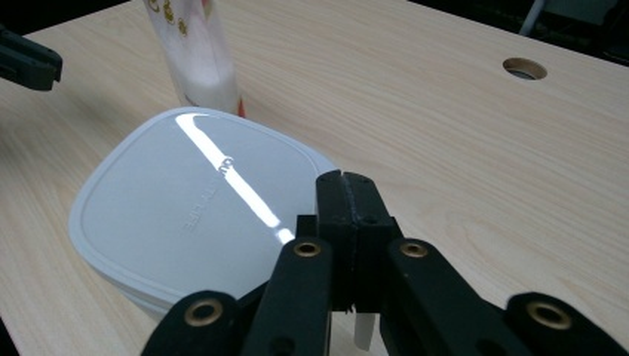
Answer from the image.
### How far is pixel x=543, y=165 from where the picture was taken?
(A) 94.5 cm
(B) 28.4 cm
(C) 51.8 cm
B

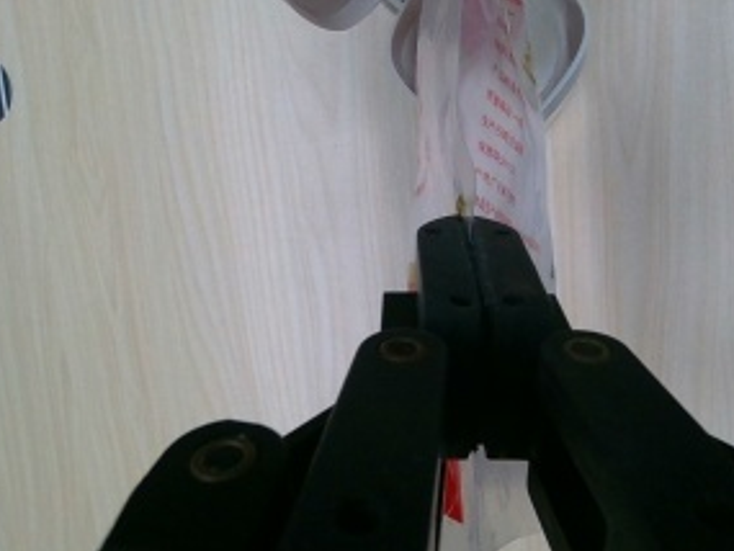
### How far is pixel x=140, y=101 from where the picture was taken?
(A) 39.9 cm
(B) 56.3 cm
A

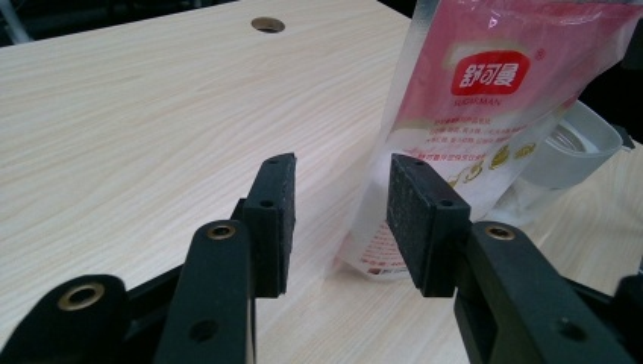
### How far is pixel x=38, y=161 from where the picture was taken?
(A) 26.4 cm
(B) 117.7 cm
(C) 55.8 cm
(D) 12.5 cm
A

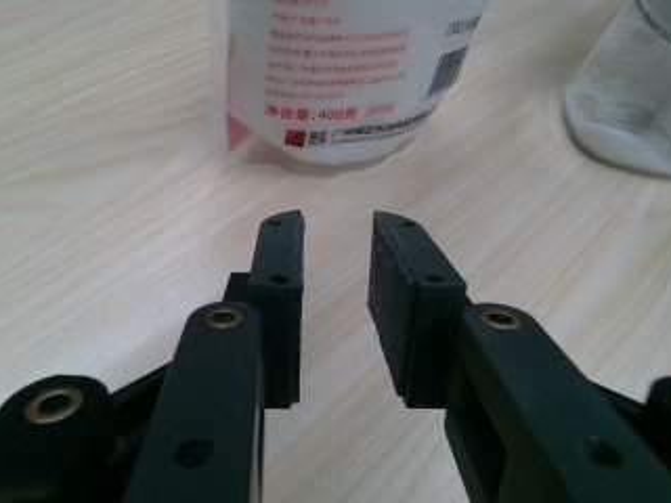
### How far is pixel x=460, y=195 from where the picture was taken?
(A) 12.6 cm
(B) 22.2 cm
B

